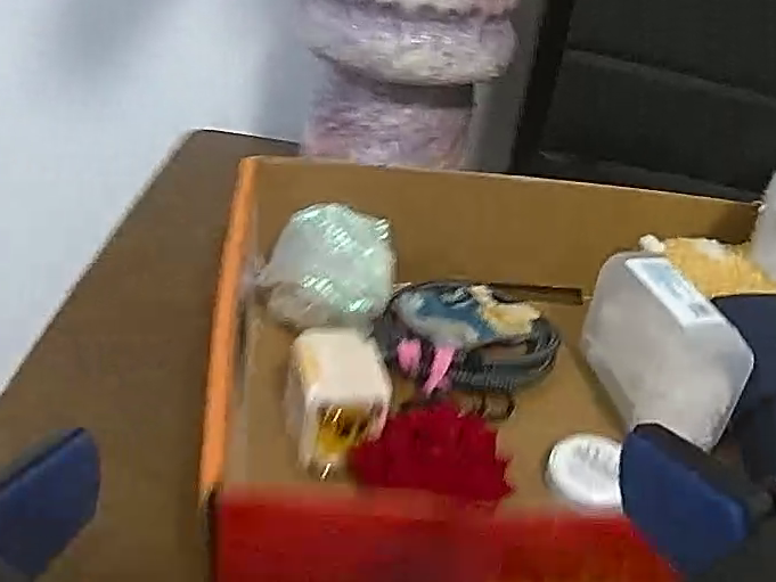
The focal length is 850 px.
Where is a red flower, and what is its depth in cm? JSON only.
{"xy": [433, 459], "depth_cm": 29.7}
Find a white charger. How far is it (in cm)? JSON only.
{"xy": [336, 391], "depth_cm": 31.1}
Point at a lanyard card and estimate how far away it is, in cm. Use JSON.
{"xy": [473, 334], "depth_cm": 37.4}
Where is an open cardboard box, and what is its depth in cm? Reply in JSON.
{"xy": [225, 328], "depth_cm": 28.7}
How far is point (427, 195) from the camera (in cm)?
42.6
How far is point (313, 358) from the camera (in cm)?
32.7
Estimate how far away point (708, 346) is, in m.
0.333
